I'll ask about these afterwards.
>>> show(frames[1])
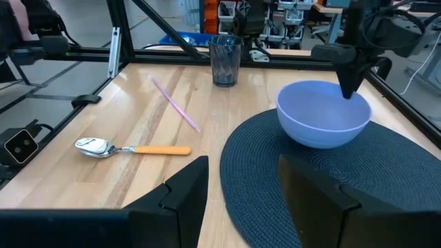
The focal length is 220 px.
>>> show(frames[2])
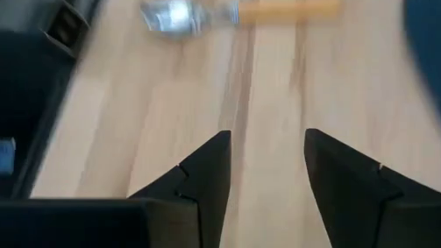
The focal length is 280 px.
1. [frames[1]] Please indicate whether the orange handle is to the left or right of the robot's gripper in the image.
left
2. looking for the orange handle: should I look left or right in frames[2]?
right
